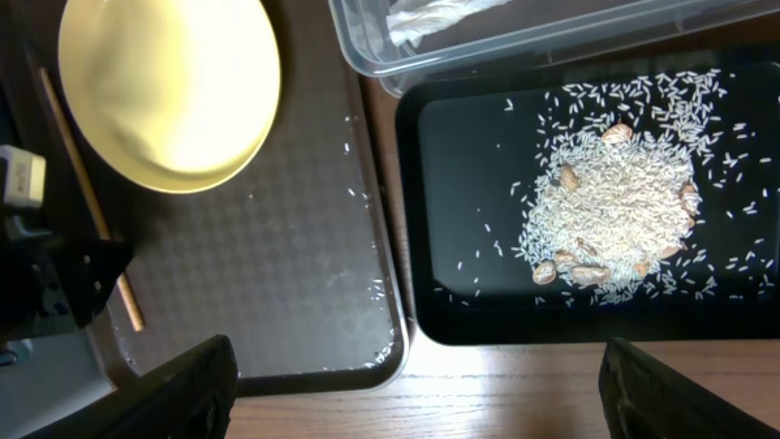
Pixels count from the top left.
jaw alignment to the plate @ (x=171, y=84) ... 19.7 centimeters to the left, 3.0 centimeters up
fingers to the plate @ (x=171, y=84) forward along the gripper's pointing direction ... 27.9 centimeters
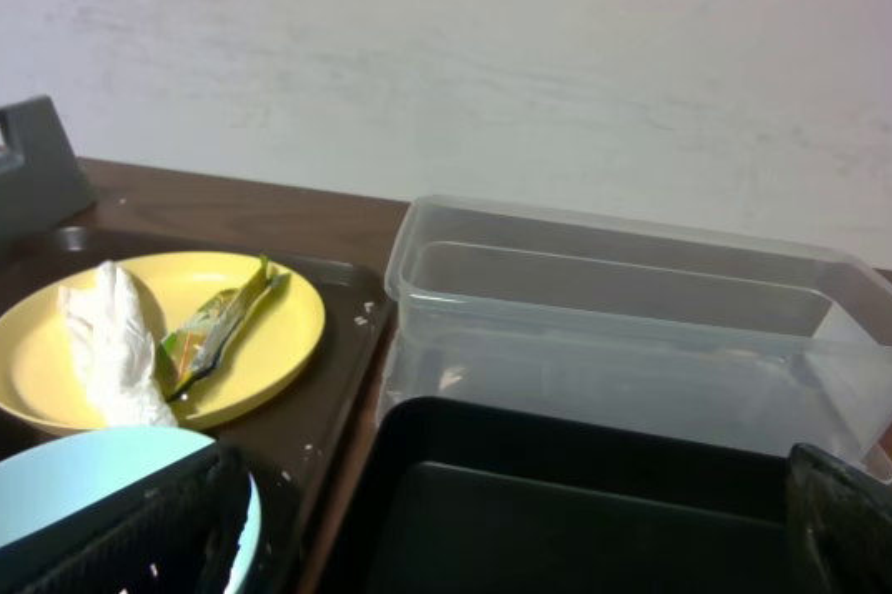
fingers to the tub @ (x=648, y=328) forward along the gripper's pointing direction ... 16.4 centimeters
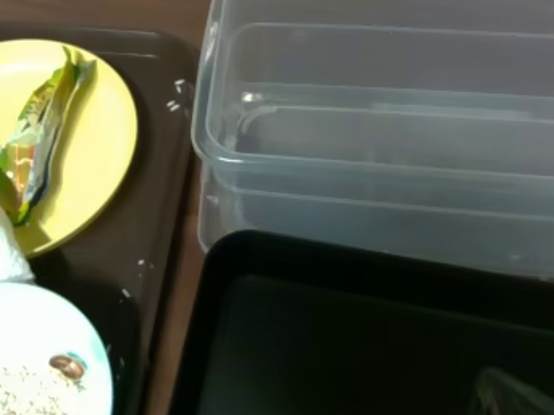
fingers to the snack wrapper forward along the gripper's pointing direction ... 26.1 centimeters
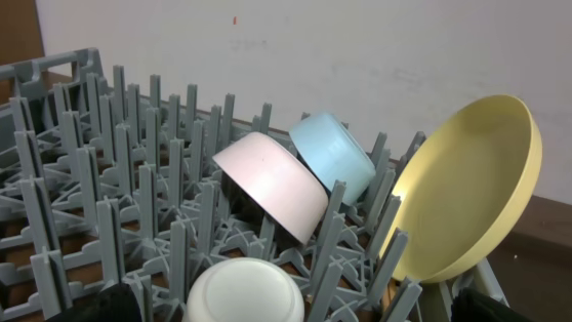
fingers to the cup forward along the gripper's pointing direction ... 4.1 centimeters
